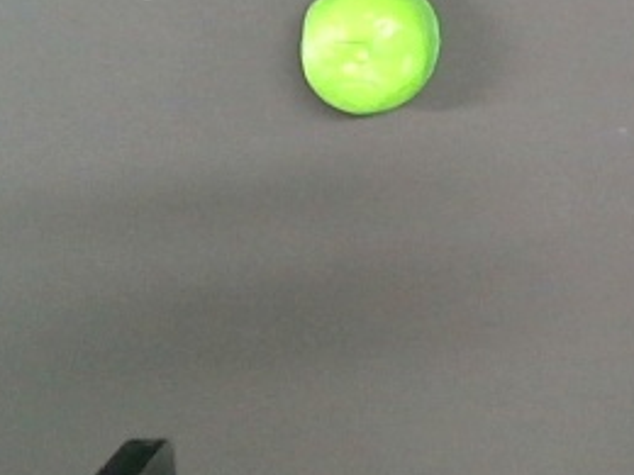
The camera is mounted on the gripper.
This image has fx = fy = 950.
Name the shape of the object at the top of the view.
Roughly round

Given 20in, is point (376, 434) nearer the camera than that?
No.

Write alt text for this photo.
A glossy green apple-like object on a plain grey surface, seen from above.

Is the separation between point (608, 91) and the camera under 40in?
Yes.

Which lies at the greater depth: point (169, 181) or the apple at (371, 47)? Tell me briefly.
The more distant is point (169, 181).

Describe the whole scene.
A shiny, bright green object that looks like an apple sits on a plain grey surface, near the top edge of the view. A small dark piece, probably part of the gripper, pokes in at the bottom left. The rest of the surface is empty apart from soft shadows.

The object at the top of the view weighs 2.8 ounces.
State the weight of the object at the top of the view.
2.8 ounces

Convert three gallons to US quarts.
Three US gallons is 12 US quarts.

